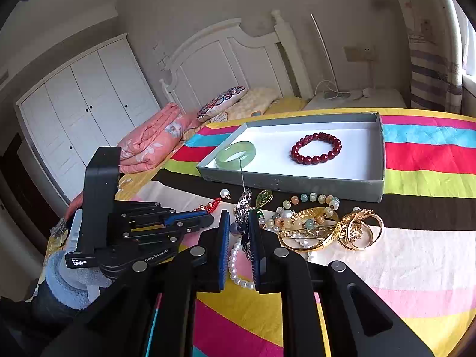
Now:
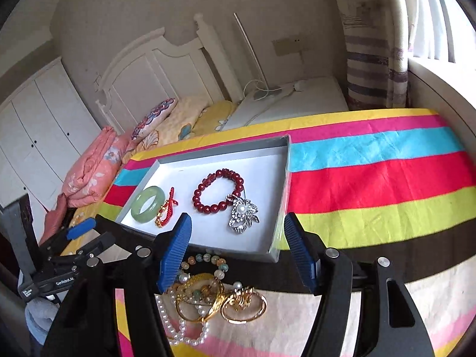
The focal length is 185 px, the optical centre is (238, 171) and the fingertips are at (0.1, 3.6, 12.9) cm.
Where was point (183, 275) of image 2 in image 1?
[287, 212]
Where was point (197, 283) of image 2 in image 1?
[306, 217]
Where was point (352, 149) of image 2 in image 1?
[424, 133]
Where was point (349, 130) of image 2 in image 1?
[420, 121]
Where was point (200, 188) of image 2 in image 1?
[298, 145]
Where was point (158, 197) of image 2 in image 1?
[248, 152]
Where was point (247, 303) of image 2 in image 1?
[360, 235]
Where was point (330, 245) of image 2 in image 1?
[419, 192]
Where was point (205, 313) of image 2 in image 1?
[311, 245]
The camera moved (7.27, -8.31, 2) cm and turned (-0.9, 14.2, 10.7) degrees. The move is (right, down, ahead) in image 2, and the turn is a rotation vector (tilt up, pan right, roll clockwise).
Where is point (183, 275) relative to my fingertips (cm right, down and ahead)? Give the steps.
Match in image 1: (287, 212)
Lens distortion: too large to triangulate
Depth by eye ≈ 17.6 cm
Right of the camera ≈ -6.1 cm
Down from the camera ≈ 11.6 cm
From the fingertips = (right, down, depth) - fingertips = (-6.1, 11.6, 17.6) - (0.1, 3.6, 12.9) = (-6.2, 8.0, 4.7) cm
Between the fingers? no
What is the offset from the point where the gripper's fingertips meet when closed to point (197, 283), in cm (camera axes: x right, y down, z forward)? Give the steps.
Match in image 1: (306, 217)
Lens distortion: too large to triangulate
Depth by eye ≈ 16.3 cm
Right of the camera ≈ -4.2 cm
Down from the camera ≈ 11.6 cm
From the fingertips = (right, down, depth) - fingertips = (-4.2, 11.6, 16.3) - (0.1, 3.6, 12.9) = (-4.3, 8.0, 3.4) cm
Between the fingers? no
